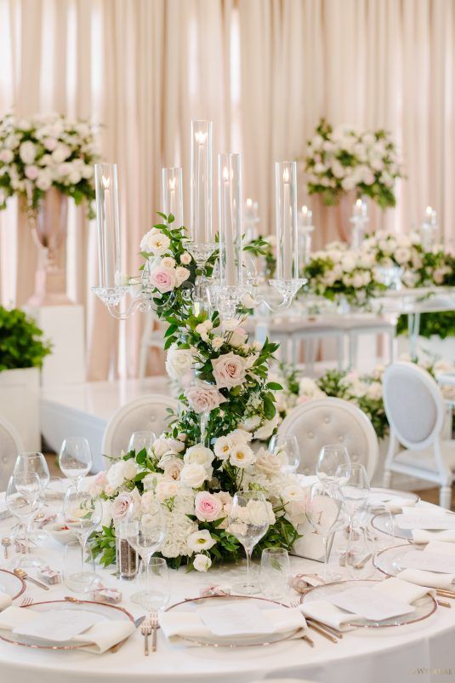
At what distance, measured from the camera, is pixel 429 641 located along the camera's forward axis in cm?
190

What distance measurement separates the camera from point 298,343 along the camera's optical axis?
28.7 feet

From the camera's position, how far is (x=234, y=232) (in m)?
2.24

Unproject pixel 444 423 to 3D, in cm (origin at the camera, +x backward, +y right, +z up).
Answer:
(-441, 101, -38)

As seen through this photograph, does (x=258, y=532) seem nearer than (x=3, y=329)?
Yes

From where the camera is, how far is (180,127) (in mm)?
8000

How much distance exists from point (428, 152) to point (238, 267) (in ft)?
26.0

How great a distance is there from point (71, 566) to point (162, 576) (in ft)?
1.15

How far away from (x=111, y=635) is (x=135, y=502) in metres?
0.32

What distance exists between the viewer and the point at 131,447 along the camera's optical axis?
8.70ft

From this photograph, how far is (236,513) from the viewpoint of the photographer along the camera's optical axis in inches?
84.0

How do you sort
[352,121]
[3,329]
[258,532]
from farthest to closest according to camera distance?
[352,121], [3,329], [258,532]

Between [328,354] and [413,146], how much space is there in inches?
94.3

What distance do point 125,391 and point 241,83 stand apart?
3089mm

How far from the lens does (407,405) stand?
4477mm

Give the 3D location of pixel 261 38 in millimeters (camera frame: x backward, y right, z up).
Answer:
(-8391, 302, 2682)

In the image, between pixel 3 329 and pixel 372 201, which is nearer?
pixel 3 329

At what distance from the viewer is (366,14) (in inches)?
359

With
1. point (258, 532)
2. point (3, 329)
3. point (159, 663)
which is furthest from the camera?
point (3, 329)

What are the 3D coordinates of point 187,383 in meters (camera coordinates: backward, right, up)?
(-2.43, -0.10, -0.11)

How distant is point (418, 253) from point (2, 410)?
9.75 ft

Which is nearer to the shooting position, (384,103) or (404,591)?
(404,591)

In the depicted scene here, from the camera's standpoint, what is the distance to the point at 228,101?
8281 millimetres
